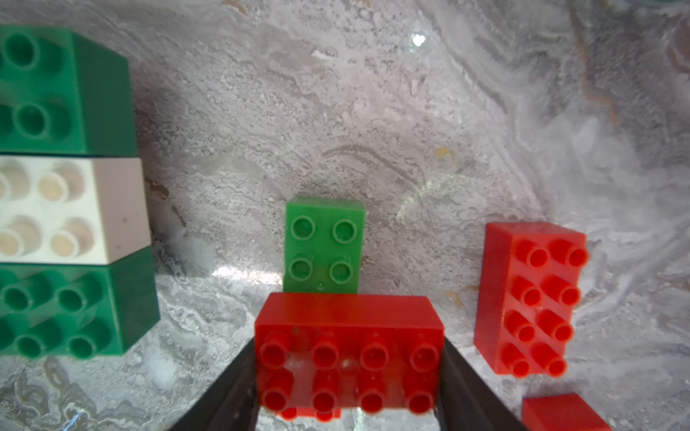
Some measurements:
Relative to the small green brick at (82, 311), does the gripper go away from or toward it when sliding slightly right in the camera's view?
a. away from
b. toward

a

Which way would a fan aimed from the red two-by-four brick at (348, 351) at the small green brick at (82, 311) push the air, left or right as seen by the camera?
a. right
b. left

b

